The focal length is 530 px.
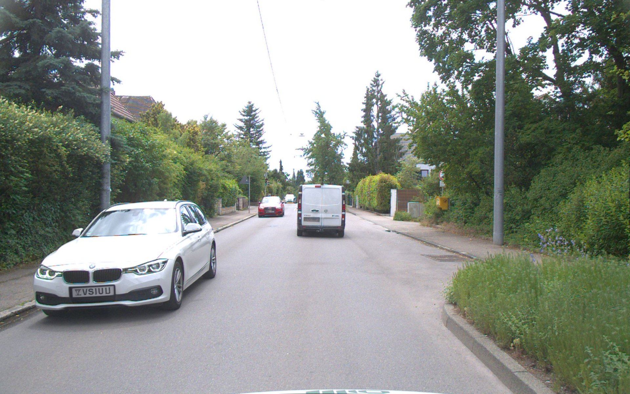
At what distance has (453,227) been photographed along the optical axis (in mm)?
22338

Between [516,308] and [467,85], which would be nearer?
[516,308]

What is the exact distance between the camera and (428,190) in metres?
34.1

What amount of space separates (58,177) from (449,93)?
55.7ft

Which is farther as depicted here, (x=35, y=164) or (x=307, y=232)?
(x=307, y=232)

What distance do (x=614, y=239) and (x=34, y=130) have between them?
12409 mm

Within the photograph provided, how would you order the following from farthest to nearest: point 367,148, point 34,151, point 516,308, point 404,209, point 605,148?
point 367,148 → point 404,209 → point 605,148 → point 34,151 → point 516,308

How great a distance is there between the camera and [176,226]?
885 centimetres

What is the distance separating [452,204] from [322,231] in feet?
28.8

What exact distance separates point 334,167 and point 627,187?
153 feet

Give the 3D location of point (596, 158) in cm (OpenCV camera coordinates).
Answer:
(823, -101, 1576)

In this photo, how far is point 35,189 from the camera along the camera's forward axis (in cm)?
1163

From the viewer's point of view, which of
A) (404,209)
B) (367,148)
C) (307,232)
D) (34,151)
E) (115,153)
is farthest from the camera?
(367,148)

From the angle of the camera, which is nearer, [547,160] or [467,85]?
[547,160]

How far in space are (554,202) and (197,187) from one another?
59.2 ft

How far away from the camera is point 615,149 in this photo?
15.3m

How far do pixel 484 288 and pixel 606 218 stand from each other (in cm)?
669

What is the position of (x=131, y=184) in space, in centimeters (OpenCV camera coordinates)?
(-658, -30, 1847)

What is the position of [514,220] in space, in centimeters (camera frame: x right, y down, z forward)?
(618, 81, 1683)

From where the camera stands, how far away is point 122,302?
783 cm

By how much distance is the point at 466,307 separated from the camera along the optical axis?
6261 millimetres

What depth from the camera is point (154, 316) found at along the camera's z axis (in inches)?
270

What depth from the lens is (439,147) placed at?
22.2 m
